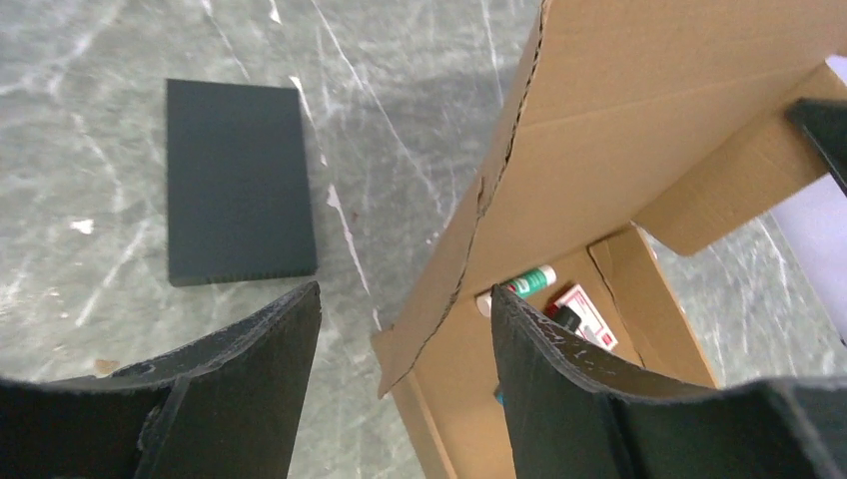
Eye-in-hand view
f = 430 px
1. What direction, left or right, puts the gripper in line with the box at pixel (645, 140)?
right
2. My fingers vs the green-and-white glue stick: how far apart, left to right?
right: 0.114 metres
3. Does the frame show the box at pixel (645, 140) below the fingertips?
no
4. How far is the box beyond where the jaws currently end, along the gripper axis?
0.104 metres
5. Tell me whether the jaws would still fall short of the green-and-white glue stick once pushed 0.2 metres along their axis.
no
